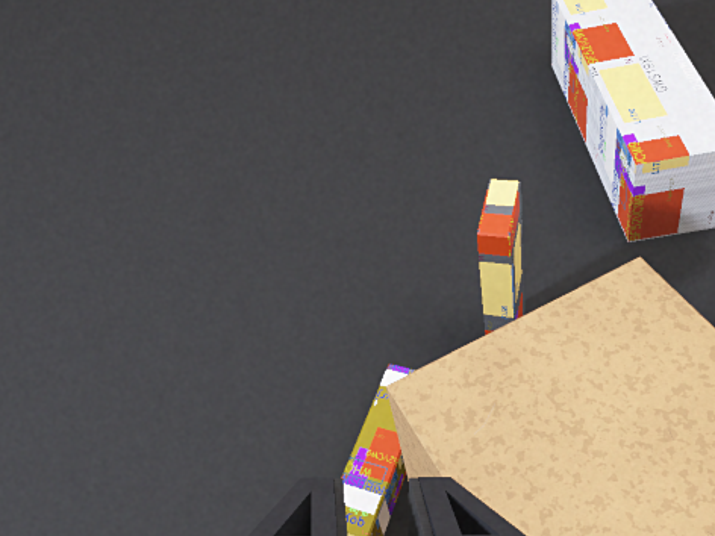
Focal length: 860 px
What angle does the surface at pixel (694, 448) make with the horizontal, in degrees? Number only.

0

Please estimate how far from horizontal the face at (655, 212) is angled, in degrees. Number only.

90

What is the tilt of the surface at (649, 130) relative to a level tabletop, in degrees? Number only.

0

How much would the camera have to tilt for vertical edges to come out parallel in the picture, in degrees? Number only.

49

